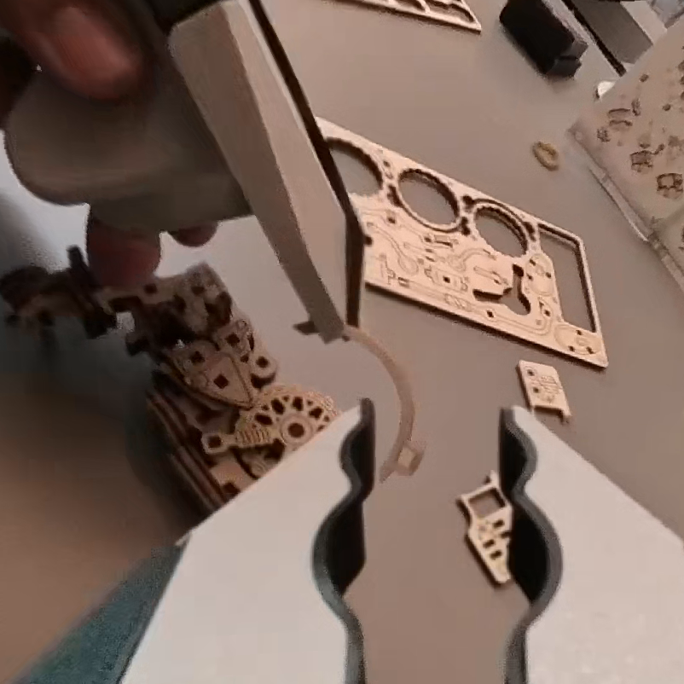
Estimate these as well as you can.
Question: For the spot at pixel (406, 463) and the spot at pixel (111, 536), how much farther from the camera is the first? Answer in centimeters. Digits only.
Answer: 3.5

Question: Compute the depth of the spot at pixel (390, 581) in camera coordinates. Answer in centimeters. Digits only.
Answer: 20.8

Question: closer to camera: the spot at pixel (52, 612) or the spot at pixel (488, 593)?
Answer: spot at pixel (52, 612)

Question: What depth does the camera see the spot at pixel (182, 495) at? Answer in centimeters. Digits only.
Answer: 20.1

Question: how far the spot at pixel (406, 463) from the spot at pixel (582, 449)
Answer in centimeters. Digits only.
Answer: 10.5

